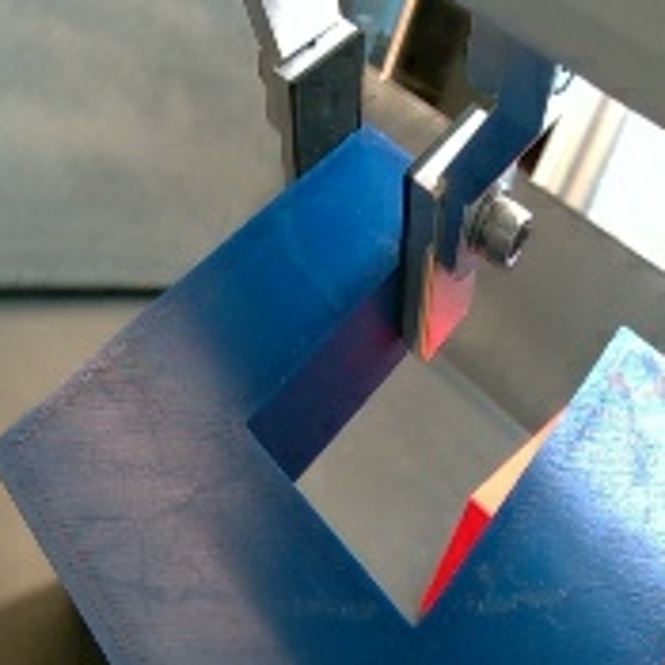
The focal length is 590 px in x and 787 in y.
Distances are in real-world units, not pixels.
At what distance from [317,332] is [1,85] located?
28.7 centimetres

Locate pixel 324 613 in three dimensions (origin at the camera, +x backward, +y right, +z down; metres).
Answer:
(-0.088, -0.001, 0.032)

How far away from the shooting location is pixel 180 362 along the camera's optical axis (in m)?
0.11

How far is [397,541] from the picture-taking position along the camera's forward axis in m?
0.30

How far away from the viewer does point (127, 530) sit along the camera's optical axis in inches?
3.72

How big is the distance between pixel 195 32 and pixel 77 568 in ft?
1.41

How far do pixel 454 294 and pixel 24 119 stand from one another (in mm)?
288

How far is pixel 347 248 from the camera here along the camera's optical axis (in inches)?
4.94

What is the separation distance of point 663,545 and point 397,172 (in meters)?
0.08

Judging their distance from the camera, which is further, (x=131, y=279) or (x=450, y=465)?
(x=450, y=465)

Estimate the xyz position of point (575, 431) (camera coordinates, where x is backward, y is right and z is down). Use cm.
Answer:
(-10.4, 4.4, 1.3)

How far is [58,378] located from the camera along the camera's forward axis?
277 mm

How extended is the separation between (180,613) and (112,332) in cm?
26.1

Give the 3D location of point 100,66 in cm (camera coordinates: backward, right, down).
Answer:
(-38.2, -14.5, -12.5)

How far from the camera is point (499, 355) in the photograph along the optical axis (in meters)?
0.55

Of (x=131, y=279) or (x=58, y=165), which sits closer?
(x=58, y=165)

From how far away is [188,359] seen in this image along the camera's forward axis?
0.11 metres

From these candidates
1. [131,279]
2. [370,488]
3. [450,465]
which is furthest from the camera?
[450,465]

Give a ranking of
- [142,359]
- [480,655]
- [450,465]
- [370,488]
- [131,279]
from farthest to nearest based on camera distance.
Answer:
[450,465] > [131,279] > [370,488] > [142,359] > [480,655]

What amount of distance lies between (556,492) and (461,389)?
1.455ft

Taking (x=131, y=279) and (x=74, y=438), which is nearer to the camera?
(x=74, y=438)

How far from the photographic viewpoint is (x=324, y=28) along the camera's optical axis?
0.448ft

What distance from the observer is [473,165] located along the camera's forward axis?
11.3 cm
